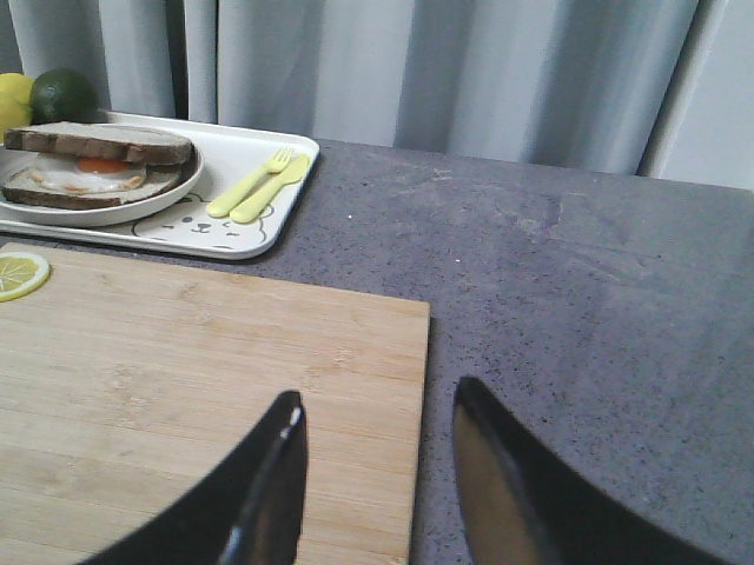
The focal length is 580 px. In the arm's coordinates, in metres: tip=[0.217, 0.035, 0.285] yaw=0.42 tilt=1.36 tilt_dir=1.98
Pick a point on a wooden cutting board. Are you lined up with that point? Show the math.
Wooden cutting board: pixel (202, 377)
Spot straight below the gripper: below the image
Offset right in the image: about -0.099 m
Offset up in the image: about 0.177 m
Image right, in the arm's axes = (cos(yaw), sin(yaw)) = (cos(0.42), sin(0.42)) = (0.913, 0.408)
Image up, in the arm's axes = (-sin(yaw), cos(yaw)) = (-0.408, 0.913)
Move = offset right * image right + offset up * image up = -0.099 * (0.913, 0.408) + 0.177 * (-0.408, 0.913) = (-0.163, 0.121) m
Goal = tip + move = (0.217, 0.035) + (-0.163, 0.121) = (0.054, 0.156) m
Length of the move = sqrt((-0.163)^2 + 0.121^2) = 0.203 m
Lined up (within 0.02 m)? 0.203 >= 0.02, so no
